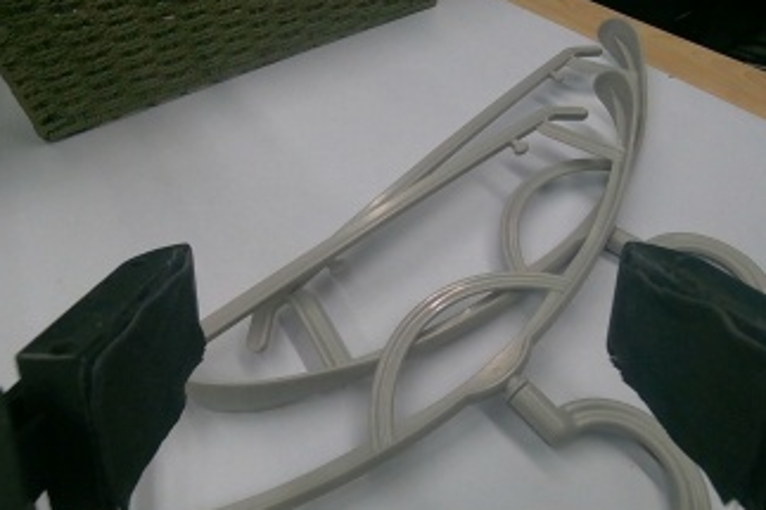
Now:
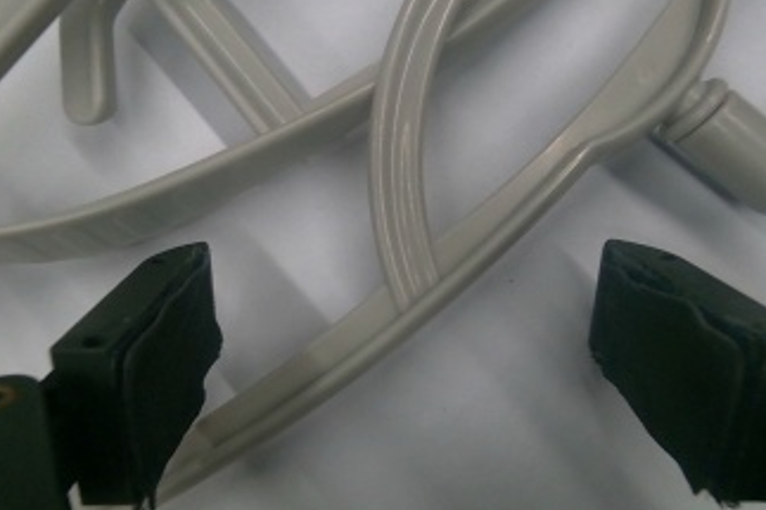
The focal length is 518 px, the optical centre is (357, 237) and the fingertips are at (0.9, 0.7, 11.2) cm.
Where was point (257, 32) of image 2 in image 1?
[335, 329]
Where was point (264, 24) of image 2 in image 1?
[339, 325]
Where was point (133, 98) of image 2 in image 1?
[272, 346]
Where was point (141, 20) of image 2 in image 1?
[284, 314]
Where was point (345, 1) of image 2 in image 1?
[376, 320]
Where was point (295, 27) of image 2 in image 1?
[352, 329]
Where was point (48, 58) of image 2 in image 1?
[245, 326]
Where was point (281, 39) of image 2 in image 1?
[345, 333]
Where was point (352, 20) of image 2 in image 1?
[377, 329]
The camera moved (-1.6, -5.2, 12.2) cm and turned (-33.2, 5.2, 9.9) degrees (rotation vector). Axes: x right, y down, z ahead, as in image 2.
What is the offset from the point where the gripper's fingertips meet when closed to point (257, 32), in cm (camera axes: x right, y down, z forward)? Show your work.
Match in image 1: (335, 329)
Lens distortion: small, but the point shifts too little to triangulate reliably
Depth ≈ 11.9 cm
Right of the camera = (x - centre x) · depth / focal length = (257 - 357) · 11.9 / 518 = -2.3 cm
Down from the camera = (y - centre y) · depth / focal length = (32 - 237) · 11.9 / 518 = -4.7 cm
Offset = (right, down, depth) - fingertips = (-2.3, -4.7, 11.9) - (0.9, 0.7, 11.2) = (-3.2, -5.4, 0.7) cm
Would the fingertips close on that exact spot? no
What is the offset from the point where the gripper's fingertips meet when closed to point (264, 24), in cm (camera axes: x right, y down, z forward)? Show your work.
Match in image 1: (339, 325)
Lens distortion: small, but the point shifts too little to triangulate reliably
Depth ≈ 11.9 cm
Right of the camera = (x - centre x) · depth / focal length = (264 - 357) · 11.9 / 518 = -2.1 cm
Down from the camera = (y - centre y) · depth / focal length = (24 - 237) · 11.9 / 518 = -4.9 cm
Offset = (right, down, depth) - fingertips = (-2.1, -4.9, 11.9) - (0.9, 0.7, 11.2) = (-3.0, -5.6, 0.7) cm
Would the fingertips close on that exact spot? no
